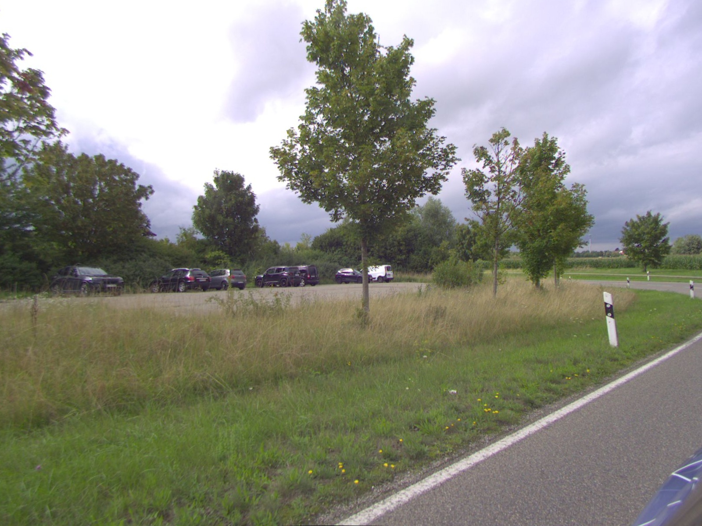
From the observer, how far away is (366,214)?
948 cm

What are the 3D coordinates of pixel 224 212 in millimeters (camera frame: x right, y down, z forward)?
(-12230, -4721, 41761)

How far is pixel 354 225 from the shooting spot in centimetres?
992

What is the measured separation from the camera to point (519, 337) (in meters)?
9.84

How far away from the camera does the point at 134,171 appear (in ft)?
107

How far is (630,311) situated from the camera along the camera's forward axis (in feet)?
53.4

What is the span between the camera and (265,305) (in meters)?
11.3

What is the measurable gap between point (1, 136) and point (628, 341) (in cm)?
1151

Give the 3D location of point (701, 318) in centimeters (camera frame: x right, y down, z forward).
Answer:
(939, 144, 1204)

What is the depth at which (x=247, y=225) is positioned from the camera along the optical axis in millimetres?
42183

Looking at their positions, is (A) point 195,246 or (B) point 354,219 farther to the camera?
(A) point 195,246

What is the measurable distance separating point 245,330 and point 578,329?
8215 mm

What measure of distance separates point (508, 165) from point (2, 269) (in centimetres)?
2605

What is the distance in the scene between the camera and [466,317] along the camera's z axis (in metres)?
11.0

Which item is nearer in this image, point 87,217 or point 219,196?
point 87,217

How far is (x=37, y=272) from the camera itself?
2541 cm

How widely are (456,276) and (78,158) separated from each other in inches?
1025

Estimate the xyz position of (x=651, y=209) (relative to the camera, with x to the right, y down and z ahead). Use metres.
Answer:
(41.06, -7.05, 60.99)

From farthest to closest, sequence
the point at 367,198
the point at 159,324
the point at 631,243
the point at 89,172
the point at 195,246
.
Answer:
the point at 631,243 > the point at 195,246 > the point at 89,172 > the point at 367,198 > the point at 159,324

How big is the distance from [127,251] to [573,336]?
31.4 meters

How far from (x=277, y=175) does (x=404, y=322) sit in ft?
14.5

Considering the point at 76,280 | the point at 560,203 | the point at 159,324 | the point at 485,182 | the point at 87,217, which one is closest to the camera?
the point at 159,324

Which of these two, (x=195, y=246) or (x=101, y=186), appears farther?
(x=195, y=246)
